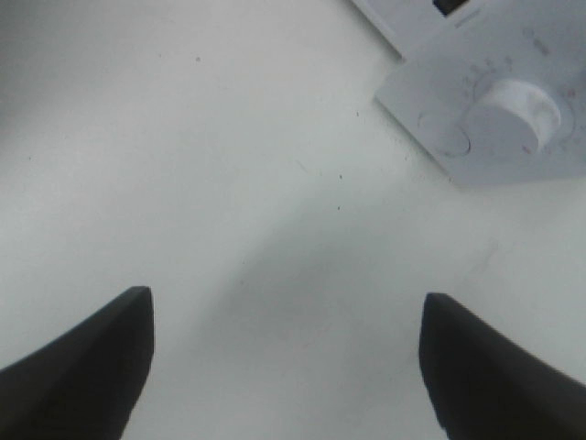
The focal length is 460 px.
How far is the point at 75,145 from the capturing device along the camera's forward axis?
0.26 m

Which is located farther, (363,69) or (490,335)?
(363,69)

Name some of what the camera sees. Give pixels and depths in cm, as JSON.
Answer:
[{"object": "white control panel", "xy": [439, 101], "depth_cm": 24.5}, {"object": "round white knob", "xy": [515, 110], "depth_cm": 19.3}]

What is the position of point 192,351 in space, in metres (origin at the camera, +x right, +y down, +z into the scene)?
(-0.060, 0.088, 0.274)

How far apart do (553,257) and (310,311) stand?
0.611 feet

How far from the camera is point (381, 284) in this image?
0.30 metres

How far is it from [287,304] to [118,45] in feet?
0.60

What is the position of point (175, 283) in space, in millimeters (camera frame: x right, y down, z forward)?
(-70, 48, 271)

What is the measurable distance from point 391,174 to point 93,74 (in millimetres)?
193

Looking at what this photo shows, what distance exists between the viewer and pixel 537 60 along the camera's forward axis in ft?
0.59

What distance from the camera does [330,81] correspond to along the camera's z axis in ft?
0.98

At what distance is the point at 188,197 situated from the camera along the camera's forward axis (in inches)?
10.80

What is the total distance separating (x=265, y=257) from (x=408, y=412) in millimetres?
142

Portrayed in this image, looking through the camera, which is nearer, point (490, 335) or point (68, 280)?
point (490, 335)

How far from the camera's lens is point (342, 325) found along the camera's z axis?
0.968 feet

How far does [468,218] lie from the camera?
0.32m

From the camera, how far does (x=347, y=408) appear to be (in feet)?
0.97

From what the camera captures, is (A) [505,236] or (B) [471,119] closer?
(B) [471,119]
